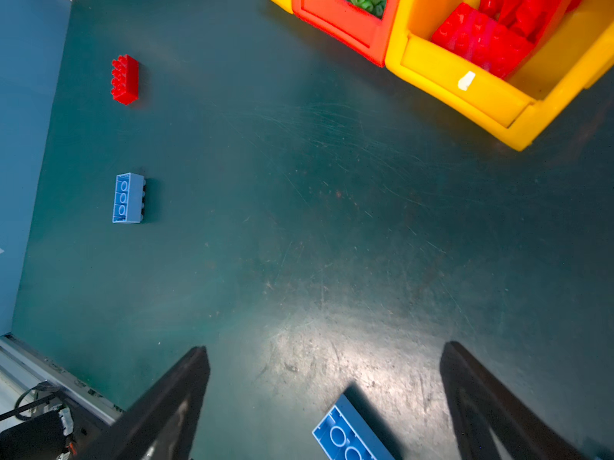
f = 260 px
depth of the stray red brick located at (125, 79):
15.5 in
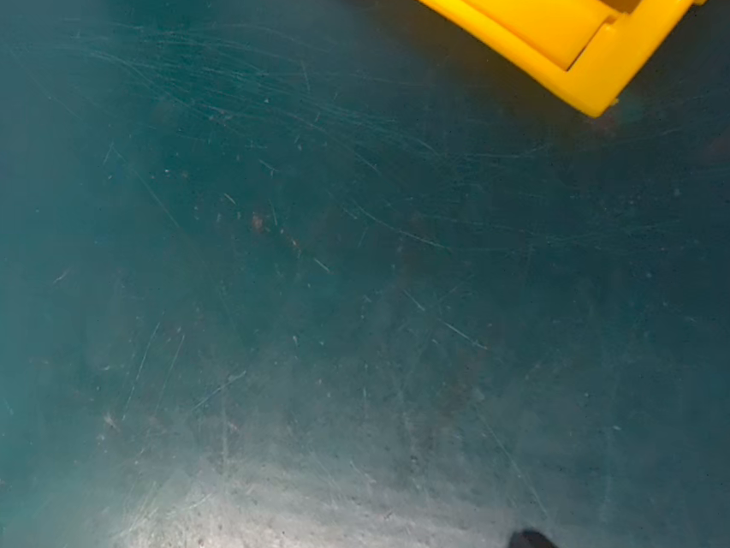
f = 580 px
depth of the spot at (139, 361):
10.1 in
